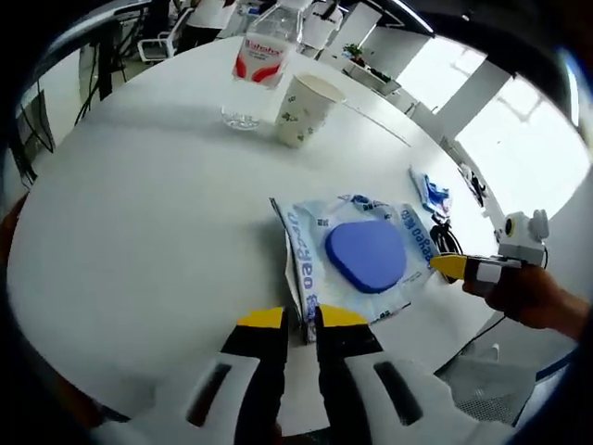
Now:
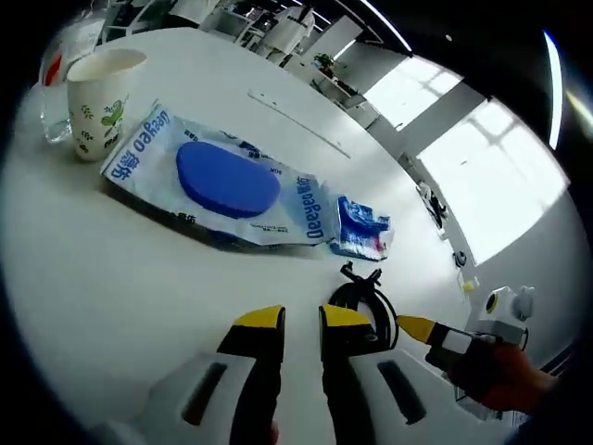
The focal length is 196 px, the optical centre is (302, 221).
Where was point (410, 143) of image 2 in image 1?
[447, 125]
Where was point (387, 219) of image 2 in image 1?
[447, 190]
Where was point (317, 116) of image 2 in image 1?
[381, 114]
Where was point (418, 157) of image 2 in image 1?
[456, 139]
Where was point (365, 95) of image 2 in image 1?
[398, 80]
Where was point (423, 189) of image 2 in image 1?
[465, 170]
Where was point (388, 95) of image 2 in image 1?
[419, 78]
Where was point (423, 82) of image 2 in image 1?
[450, 62]
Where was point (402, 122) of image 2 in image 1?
[437, 105]
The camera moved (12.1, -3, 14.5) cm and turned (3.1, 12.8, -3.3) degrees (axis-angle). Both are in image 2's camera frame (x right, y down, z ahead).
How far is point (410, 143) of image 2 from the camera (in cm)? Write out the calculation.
In image 1: (447, 125)
Lens distortion: too large to triangulate
Estimated depth ≈ 255.9 cm
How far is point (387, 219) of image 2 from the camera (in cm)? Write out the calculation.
In image 1: (447, 190)
Lens distortion: too large to triangulate
Estimated depth ≈ 29.6 cm
